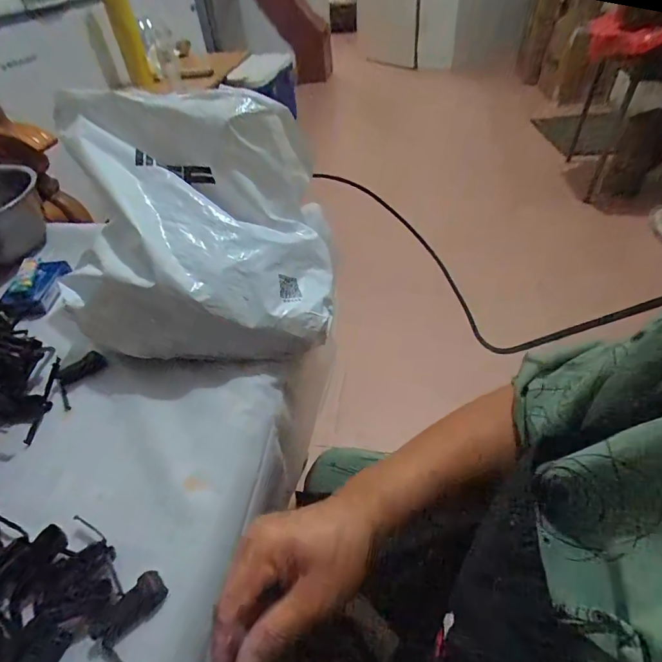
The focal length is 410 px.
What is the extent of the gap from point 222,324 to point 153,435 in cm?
12.4

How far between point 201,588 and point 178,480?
92 millimetres

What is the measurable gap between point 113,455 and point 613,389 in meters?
0.401

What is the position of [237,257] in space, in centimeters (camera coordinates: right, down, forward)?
(-9.7, -7.5, 42.0)

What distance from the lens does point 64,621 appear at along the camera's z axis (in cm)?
27.8

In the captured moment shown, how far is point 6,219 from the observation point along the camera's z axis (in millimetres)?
631

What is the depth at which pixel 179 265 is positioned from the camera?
1.319 ft

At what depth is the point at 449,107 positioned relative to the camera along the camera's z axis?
1.203 ft

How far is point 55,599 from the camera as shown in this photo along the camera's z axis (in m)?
0.285

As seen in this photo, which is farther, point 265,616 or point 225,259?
point 225,259

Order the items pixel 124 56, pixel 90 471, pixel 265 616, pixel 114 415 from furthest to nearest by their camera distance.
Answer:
pixel 124 56 → pixel 114 415 → pixel 90 471 → pixel 265 616

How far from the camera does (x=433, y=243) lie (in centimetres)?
74.6

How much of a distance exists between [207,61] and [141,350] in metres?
2.432

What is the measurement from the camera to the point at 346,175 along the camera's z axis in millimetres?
580

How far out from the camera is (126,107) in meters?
0.466

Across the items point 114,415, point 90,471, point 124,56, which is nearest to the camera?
point 90,471

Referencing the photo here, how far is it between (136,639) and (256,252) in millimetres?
335

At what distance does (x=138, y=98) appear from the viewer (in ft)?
1.543

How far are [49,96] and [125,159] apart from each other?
5.321 feet

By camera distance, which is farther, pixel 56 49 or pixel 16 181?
pixel 56 49

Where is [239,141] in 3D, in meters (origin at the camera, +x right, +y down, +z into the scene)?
(-0.103, -0.213, 0.458)

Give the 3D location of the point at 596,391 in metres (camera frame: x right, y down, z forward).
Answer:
(0.158, 0.036, 0.243)
